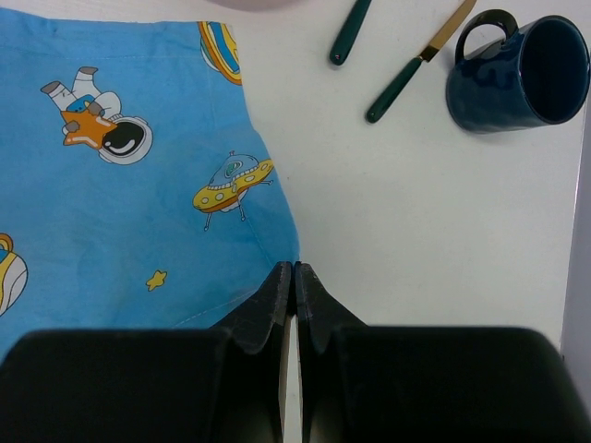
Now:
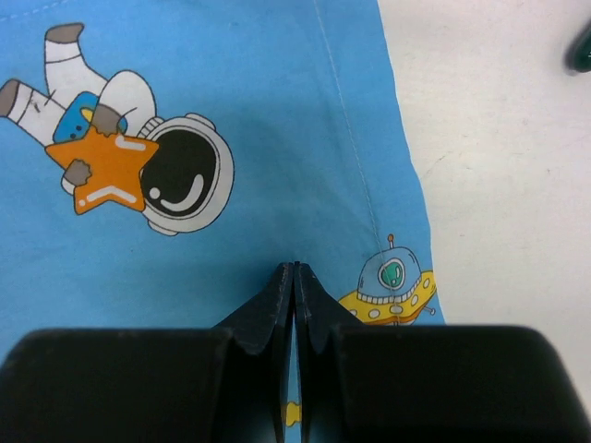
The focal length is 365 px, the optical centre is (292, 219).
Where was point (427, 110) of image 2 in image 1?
[289, 139]
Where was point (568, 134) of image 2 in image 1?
[369, 154]
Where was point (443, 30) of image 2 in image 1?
[295, 102]
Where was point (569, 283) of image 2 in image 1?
[384, 239]
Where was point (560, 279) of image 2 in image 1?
[379, 235]
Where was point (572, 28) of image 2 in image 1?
[363, 103]
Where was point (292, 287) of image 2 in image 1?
on the gripper
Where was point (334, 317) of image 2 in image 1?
on the gripper
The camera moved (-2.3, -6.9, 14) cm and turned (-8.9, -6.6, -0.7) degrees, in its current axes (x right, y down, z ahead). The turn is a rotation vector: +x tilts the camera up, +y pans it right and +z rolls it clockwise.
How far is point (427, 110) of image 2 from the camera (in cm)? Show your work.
In image 1: (289, 139)
Lens distortion: small
Without the rotation = (289, 139) rotated by (8.9, 6.6, 0.7) degrees = (334, 76)
Parallax in x = 334 − 427 = -93 px
Pixels from centre = 334 − 292 = 42 px
Depth = (focal length × move right − pixels from centre × move ahead) / parallax = (365 × (-2.3) − 42 × 14) / (-93) = (-839.5 − 588) / (-93) = -1427.5 / (-93) = 15.3 cm
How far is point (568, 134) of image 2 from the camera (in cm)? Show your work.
In image 1: (369, 154)
Lens distortion: small
Without the rotation = (369, 154) rotated by (8.9, 6.6, 0.7) degrees = (420, 91)
Parallax in x = 420 − 568 = -148 px
Pixels from centre = 420 − 292 = 128 px
Depth = (focal length × move right − pixels from centre × move ahead) / parallax = (365 × (-2.3) − 128 × 14) / (-148) = (-839.5 − 1792) / (-148) = -2631.5 / (-148) = 17.8 cm
